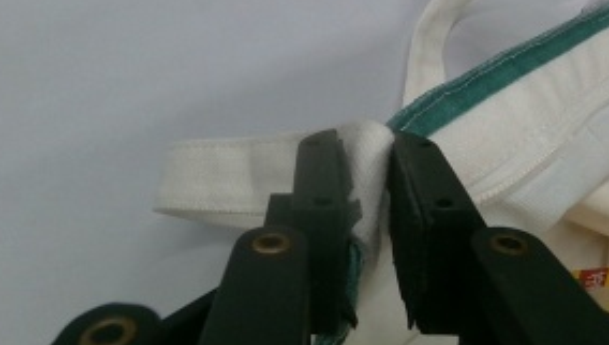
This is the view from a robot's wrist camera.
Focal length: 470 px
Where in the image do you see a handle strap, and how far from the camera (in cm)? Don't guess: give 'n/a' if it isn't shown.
219,178, 14.7 centimetres
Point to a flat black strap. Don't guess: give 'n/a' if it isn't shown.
n/a
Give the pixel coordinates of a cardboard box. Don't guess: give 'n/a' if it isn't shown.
n/a
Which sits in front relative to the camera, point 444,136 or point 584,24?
In the comparison between point 444,136 and point 584,24, the closer to the camera is point 444,136.
